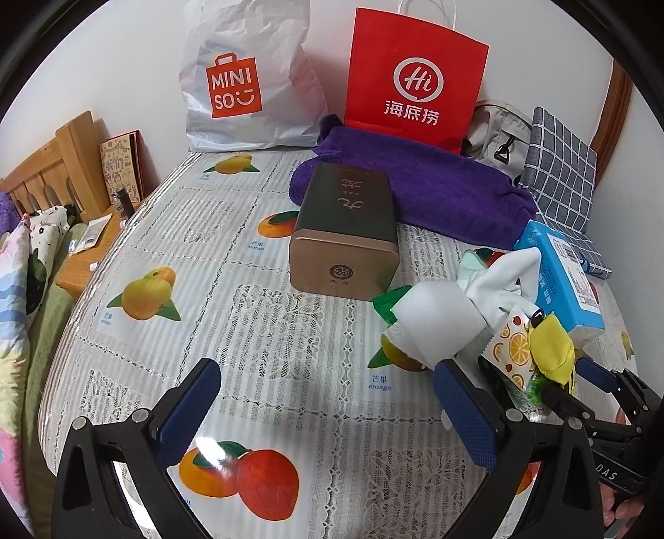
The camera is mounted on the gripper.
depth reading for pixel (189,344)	0.18 m
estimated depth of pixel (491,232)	0.27 m
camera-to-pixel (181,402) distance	0.07 m
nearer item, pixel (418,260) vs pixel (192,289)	pixel (192,289)
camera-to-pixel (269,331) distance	0.20 m
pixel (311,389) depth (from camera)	0.17 m
